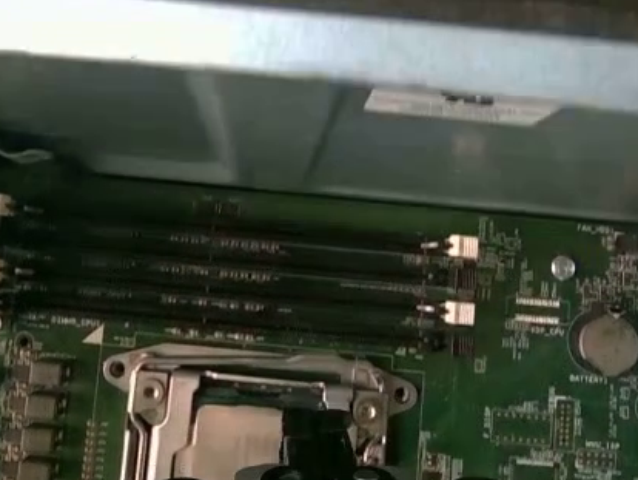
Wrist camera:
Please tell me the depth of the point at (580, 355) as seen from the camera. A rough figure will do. The camera is 8 inches from the point at (580, 355).
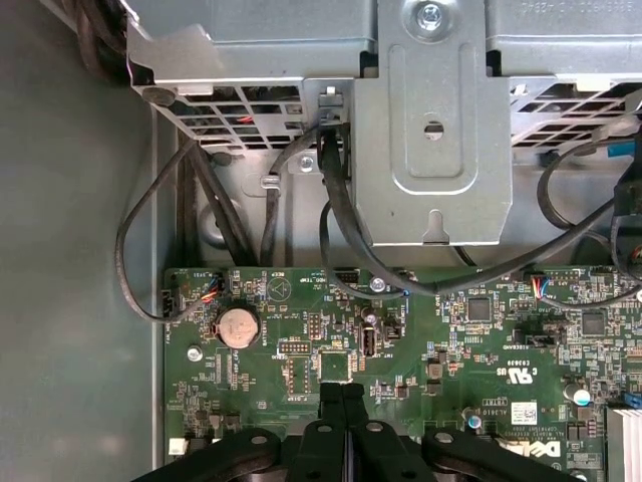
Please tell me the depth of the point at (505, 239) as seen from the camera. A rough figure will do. The camera is 8 inches from the point at (505, 239).
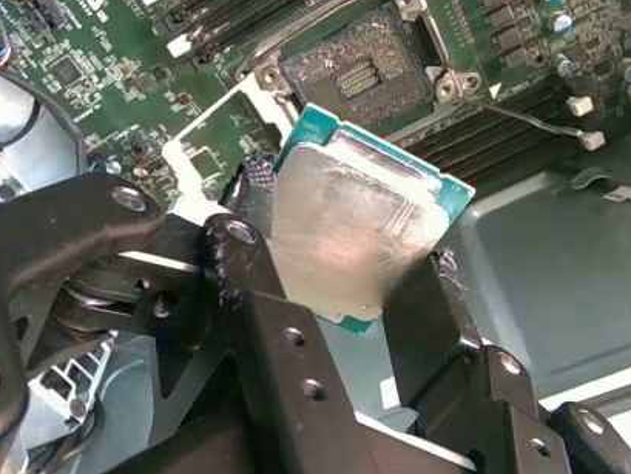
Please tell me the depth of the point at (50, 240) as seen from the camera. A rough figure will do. The camera is 3 inches from the point at (50, 240).
